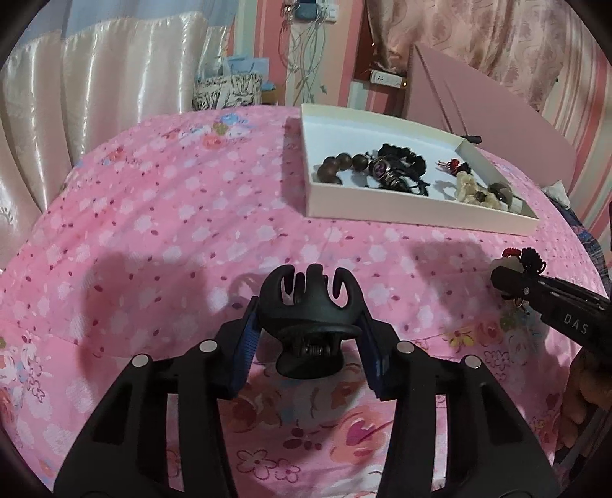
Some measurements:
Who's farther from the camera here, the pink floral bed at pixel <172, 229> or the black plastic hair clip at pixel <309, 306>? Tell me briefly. The more distant is the pink floral bed.
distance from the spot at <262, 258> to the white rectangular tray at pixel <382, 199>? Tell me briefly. That's roughly 10.3 centimeters.
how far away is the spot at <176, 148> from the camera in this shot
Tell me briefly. 24.3 centimeters or so.
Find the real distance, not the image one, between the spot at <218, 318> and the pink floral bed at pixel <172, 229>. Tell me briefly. I'd say 8.6 centimeters.
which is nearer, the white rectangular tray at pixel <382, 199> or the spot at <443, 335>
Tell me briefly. The spot at <443, 335> is the nearer one.
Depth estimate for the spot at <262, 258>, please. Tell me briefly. The camera is 15.7 centimeters from the spot at <262, 258>.
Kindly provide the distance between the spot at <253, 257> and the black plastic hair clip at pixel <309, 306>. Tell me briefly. 7.4 centimeters
